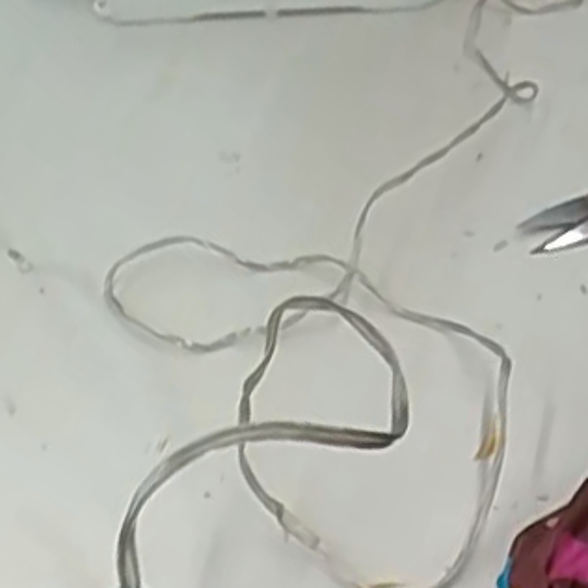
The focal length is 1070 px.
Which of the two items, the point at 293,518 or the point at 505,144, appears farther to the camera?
the point at 505,144

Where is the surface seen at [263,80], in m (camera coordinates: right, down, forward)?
(-0.015, -0.106, 0.539)

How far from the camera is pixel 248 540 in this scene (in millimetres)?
315

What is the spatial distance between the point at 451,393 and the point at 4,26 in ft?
1.201

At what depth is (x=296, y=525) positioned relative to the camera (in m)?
0.312

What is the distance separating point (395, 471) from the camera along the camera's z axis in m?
0.346

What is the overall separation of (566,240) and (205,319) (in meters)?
0.143

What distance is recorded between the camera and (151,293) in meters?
0.402

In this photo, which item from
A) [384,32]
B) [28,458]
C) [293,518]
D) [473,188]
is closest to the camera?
[293,518]

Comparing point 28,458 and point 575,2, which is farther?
point 575,2

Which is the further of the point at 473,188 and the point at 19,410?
the point at 473,188

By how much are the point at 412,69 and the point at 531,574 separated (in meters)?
0.333

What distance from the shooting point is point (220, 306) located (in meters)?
0.398

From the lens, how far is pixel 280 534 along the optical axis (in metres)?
0.313

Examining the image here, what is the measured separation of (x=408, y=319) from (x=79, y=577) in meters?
0.152

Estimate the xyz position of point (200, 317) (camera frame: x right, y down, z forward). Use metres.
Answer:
(-0.035, 0.009, 0.393)

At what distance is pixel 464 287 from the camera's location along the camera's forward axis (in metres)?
0.409

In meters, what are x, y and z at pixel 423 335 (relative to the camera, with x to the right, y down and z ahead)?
(0.047, 0.015, 0.389)

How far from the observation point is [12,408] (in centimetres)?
36.5

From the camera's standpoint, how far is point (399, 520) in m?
0.325

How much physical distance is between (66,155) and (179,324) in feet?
0.460

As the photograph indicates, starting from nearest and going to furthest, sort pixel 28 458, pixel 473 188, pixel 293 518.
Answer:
pixel 293 518, pixel 28 458, pixel 473 188

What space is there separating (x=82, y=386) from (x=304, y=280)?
0.094 metres
